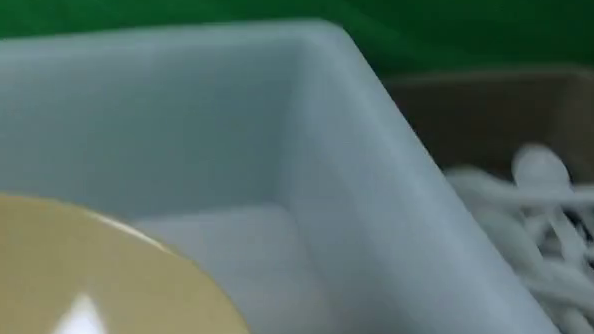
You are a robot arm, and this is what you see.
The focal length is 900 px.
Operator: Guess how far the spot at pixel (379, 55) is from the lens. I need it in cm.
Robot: 70.6 centimeters
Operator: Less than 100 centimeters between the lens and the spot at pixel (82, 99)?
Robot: Yep
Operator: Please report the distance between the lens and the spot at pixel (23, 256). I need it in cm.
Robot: 36.7 centimeters
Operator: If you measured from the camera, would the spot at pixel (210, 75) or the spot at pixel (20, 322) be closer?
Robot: The spot at pixel (20, 322)
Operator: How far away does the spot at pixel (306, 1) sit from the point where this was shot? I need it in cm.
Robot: 66.1 centimeters
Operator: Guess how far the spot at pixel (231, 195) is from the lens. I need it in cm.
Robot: 67.4 centimeters
